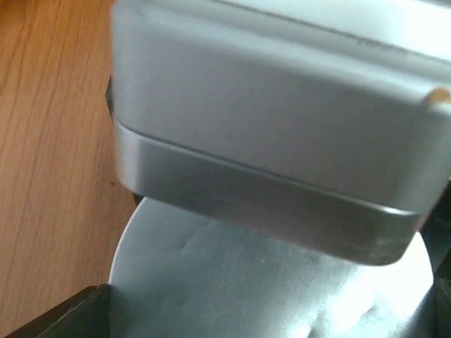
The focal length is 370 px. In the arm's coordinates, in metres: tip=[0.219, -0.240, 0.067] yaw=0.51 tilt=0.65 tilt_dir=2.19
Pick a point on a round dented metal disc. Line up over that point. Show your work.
Round dented metal disc: pixel (229, 312)
Where the gripper would land: (269, 310)
Gap right in the picture ≈ -0.009 m
Gap up in the picture ≈ 0.000 m
Picture right, in the arm's axes = (cos(yaw), sin(yaw)) = (cos(0.51), sin(0.51)) = (0.873, 0.488)
Picture up, in the arm's axes = (-sin(yaw), cos(yaw)) = (-0.488, 0.873)
Move = gap right · picture right + gap up · picture up = -0.009 · (0.873, 0.488) + 0.000 · (-0.488, 0.873) = (-0.008, -0.004) m
Goal = tip + move = (0.219, -0.240) + (-0.008, -0.004) = (0.211, -0.244) m
Distance to move = √((-0.008)² + (-0.004)²) = 0.009 m
Lined up before the move (within 0.02 m)? 0.009 < 0.02, so yes
